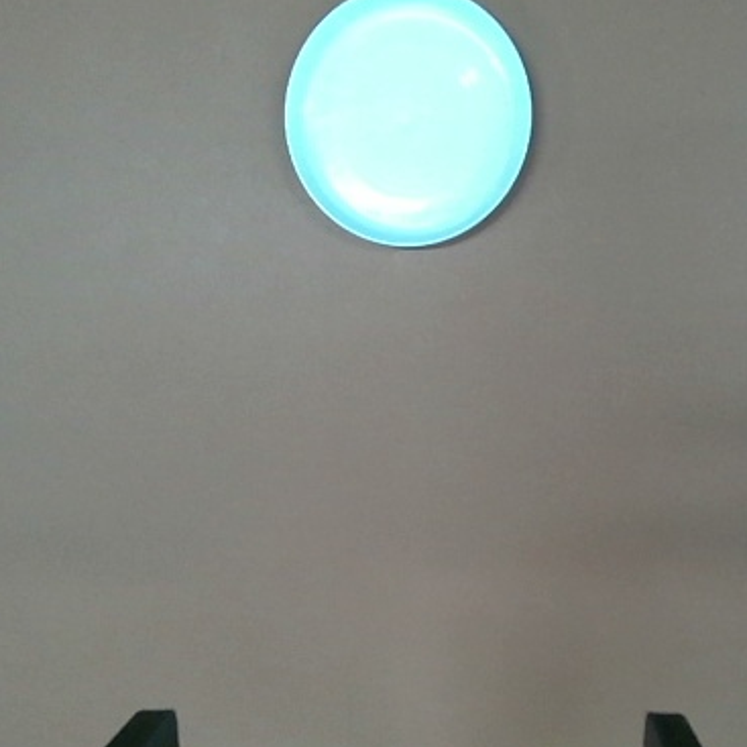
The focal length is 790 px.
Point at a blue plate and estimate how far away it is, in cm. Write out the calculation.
Position in the image: (410, 88)
Edges: (285, 115), (530, 115)
Size in pixels = 530 − 285 = 245 px
Physical size ≈ 18.4 cm
Distance from the camera = focal length × physical size ÷ size in pixels = 790 × 18.4 ÷ 245 = 59.3 cm
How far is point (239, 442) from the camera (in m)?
0.663
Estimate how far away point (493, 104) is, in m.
0.586
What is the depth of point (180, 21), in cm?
59.9
